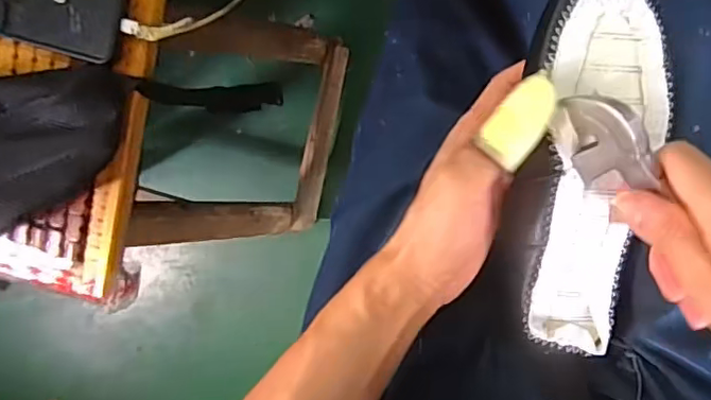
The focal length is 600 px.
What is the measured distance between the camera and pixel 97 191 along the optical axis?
623mm

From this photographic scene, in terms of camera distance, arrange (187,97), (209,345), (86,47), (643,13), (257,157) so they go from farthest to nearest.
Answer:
(209,345) > (257,157) > (187,97) > (86,47) > (643,13)

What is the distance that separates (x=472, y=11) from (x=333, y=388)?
12.51 inches

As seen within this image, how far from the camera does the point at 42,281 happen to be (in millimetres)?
650

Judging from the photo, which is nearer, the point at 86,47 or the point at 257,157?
the point at 86,47

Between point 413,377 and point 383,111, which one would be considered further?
point 383,111

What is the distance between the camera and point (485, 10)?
0.483 m

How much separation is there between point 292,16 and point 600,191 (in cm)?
79.9

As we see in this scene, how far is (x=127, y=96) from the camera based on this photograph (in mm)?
608

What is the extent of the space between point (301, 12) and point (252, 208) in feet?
1.164

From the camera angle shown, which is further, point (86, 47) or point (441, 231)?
point (86, 47)

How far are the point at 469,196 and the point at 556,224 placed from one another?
72 mm

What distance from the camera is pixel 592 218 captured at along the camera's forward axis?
1.133ft

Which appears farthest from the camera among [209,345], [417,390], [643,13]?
[209,345]

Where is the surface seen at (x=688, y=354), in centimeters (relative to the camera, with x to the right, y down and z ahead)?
(20.5, 9.5, 35.0)

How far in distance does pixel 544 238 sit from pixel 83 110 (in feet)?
1.442

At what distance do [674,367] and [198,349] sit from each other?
0.968 metres

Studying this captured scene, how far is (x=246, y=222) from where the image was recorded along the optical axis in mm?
888

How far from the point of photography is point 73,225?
2.087 feet

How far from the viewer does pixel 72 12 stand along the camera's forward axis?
1.921 feet

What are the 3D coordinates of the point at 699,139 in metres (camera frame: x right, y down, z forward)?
(0.205, -0.036, 0.338)

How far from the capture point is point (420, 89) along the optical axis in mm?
482

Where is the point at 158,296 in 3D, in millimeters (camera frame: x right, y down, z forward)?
(-351, 176, 1152)
